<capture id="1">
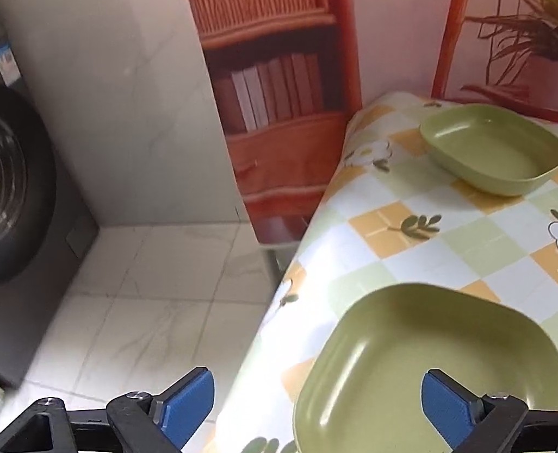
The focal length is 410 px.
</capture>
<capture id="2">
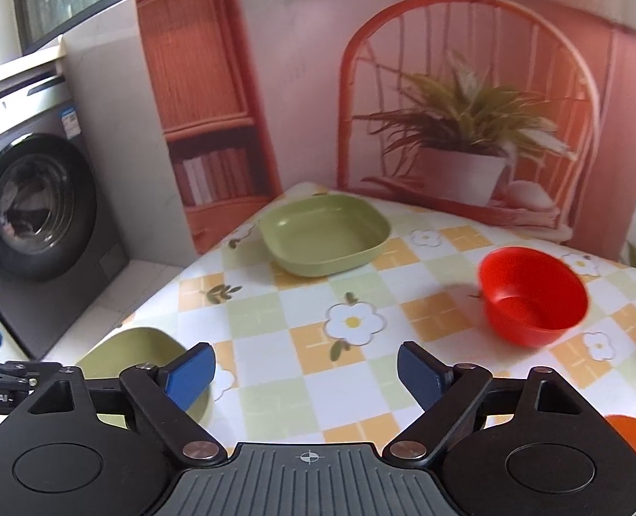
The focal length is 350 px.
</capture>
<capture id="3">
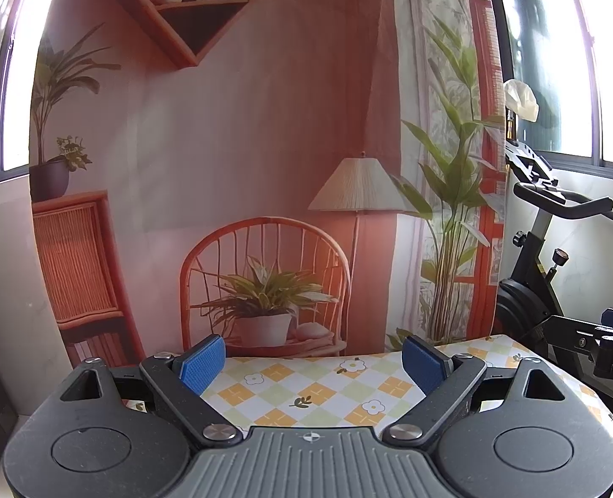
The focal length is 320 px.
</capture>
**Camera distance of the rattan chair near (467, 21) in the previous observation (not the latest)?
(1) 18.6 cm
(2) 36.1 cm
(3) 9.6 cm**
(2) 36.1 cm

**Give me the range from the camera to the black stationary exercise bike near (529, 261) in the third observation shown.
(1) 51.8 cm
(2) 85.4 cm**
(2) 85.4 cm

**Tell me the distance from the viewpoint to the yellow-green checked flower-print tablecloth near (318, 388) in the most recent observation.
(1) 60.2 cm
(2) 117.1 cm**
(1) 60.2 cm

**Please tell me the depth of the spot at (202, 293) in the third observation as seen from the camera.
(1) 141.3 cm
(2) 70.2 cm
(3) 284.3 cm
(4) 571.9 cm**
(2) 70.2 cm

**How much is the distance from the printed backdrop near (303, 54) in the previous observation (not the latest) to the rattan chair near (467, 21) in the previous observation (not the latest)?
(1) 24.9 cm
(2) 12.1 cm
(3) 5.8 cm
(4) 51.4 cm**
(1) 24.9 cm

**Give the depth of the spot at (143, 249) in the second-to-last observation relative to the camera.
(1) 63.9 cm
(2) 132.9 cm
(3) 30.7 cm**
(2) 132.9 cm

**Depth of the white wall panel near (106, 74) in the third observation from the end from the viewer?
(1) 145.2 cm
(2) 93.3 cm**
(2) 93.3 cm

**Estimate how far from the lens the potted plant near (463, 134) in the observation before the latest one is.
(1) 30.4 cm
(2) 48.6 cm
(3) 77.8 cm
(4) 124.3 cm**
(2) 48.6 cm

